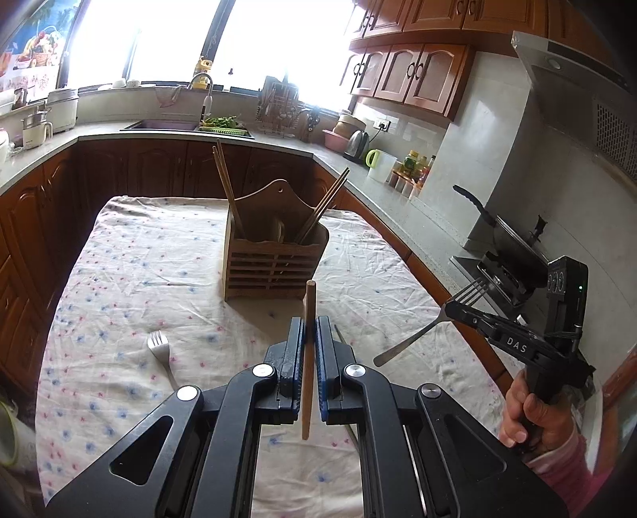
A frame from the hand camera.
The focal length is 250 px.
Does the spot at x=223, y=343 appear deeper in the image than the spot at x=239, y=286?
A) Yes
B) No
B
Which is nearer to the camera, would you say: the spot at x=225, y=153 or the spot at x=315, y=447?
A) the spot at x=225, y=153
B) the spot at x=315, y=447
B
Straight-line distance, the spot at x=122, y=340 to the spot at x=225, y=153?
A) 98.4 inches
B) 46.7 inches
B
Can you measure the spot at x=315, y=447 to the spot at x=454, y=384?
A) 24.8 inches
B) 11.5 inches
B
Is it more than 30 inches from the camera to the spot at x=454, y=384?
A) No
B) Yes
A
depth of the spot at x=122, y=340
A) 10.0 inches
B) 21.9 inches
A
